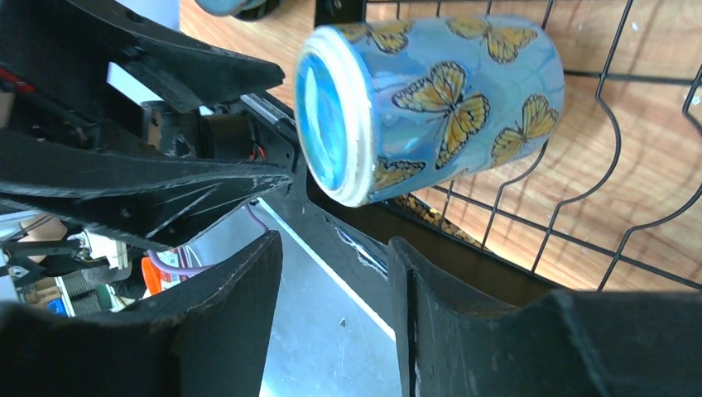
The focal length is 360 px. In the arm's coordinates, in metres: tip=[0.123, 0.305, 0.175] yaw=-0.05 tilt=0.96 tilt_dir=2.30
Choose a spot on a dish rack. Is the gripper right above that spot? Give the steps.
Dish rack: at (586, 212)
Where the gripper would land: (494, 182)
Gap right in the image ≈ 0.059 m
Gap up in the image ≈ -0.010 m
Image right, in the arm's axes = (cos(yaw), sin(yaw)) = (cos(-0.05), sin(-0.05)) = (0.999, -0.050)
Image up, in the arm's axes = (-sin(yaw), cos(yaw)) = (0.050, 0.999)
Move = gap right × image right + gap up × image up = 0.059 × (0.999, -0.050) + (-0.010) × (0.050, 0.999) = (0.058, -0.013) m
Goal = tip + move = (0.123, 0.305) + (0.058, -0.013) = (0.181, 0.292) m
Length of the move = √(0.058² + (-0.013)²) = 0.059 m
Lined up (within 0.02 m)? 0.059 ≥ 0.02, so no
